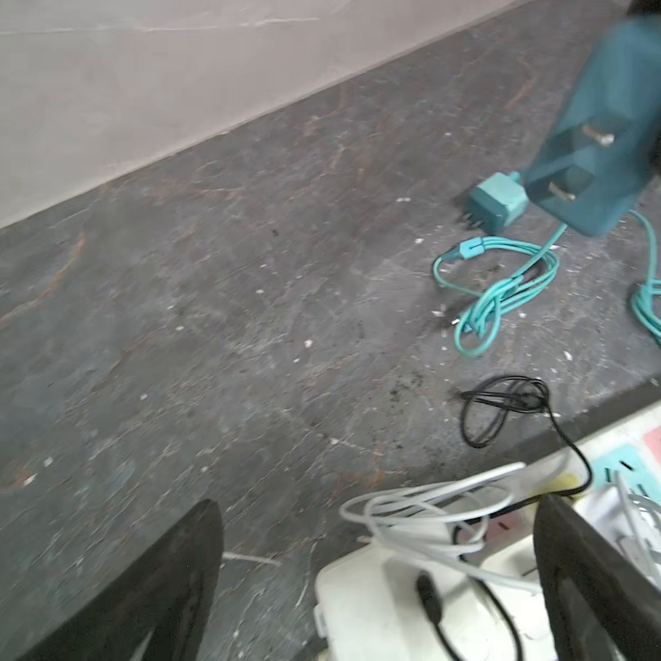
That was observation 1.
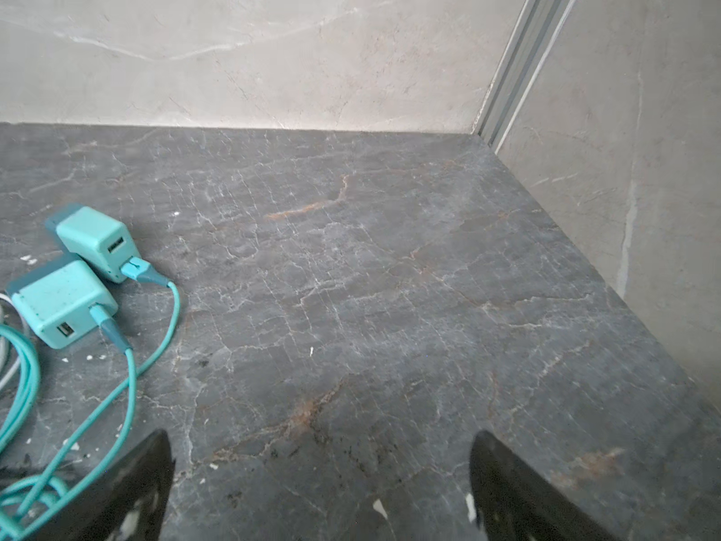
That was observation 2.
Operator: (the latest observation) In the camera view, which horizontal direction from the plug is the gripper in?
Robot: Right
